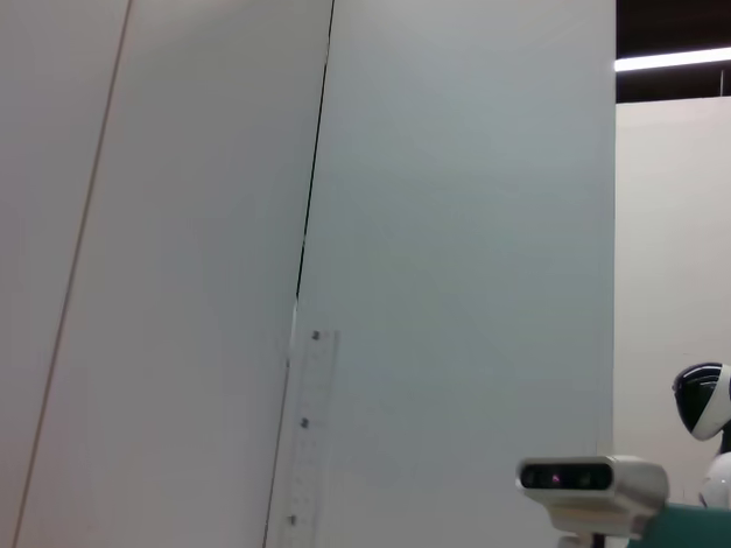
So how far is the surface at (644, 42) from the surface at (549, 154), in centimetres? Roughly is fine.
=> 360
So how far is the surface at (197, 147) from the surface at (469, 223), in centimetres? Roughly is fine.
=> 36
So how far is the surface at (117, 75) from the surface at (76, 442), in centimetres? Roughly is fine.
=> 31
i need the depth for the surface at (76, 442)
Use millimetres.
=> 572
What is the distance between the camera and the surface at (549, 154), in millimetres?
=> 902
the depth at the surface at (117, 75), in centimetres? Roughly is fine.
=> 61
